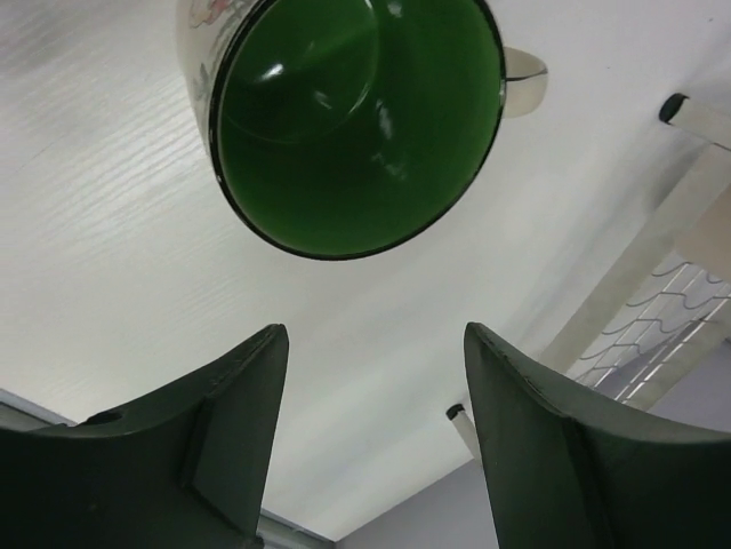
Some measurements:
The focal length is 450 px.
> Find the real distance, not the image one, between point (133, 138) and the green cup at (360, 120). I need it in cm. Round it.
approx 11 centimetres
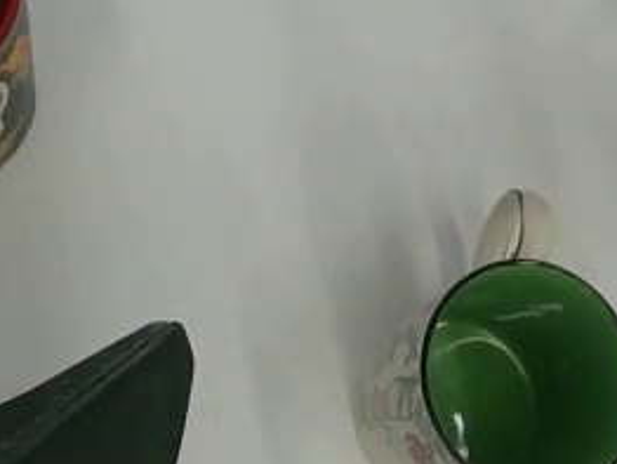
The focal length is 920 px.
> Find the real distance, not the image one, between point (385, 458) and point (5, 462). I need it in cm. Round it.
approx 36 centimetres
